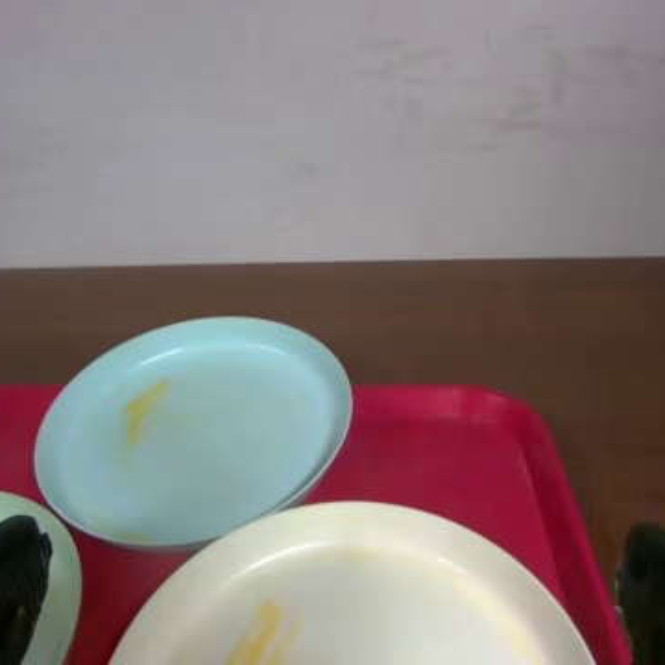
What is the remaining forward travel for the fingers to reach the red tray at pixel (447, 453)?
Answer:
22.8 cm ahead.
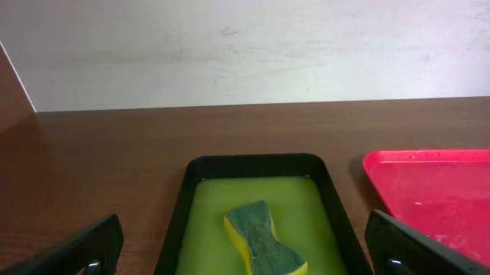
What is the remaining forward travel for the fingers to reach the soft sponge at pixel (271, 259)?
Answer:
8.7 cm ahead.
